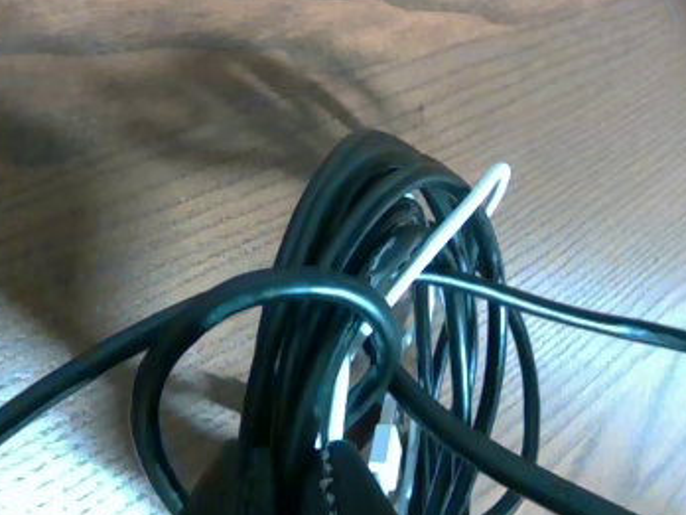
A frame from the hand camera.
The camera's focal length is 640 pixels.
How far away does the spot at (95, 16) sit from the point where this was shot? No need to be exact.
14 centimetres
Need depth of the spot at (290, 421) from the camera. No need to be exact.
9 centimetres
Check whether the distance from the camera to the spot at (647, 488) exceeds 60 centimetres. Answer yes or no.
no
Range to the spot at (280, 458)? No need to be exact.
9 centimetres
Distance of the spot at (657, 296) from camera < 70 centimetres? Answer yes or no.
yes
